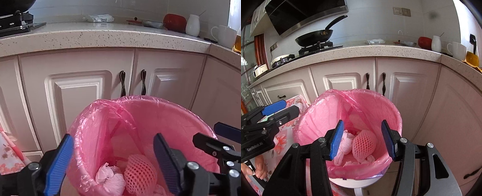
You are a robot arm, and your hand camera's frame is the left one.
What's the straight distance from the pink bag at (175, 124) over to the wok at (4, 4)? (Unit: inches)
roughly 24.6 inches

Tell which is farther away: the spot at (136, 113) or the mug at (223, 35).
The more distant is the mug at (223, 35).

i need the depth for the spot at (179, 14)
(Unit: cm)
Approximately 81.8 centimeters.

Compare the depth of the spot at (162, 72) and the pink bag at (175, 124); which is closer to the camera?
The pink bag at (175, 124) is closer to the camera.

